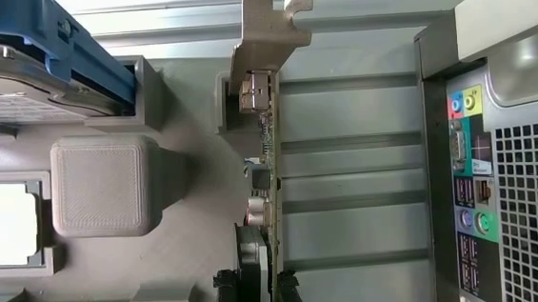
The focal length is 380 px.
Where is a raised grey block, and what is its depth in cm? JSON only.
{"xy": [101, 185], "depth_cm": 10.4}
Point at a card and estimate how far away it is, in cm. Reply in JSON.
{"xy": [261, 175], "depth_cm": 15.9}
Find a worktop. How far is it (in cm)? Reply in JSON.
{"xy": [348, 166], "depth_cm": 25.1}
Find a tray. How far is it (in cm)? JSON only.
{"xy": [196, 213], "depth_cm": 24.6}
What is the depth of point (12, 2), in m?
0.091
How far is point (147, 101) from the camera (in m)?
0.211
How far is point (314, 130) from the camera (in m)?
0.251
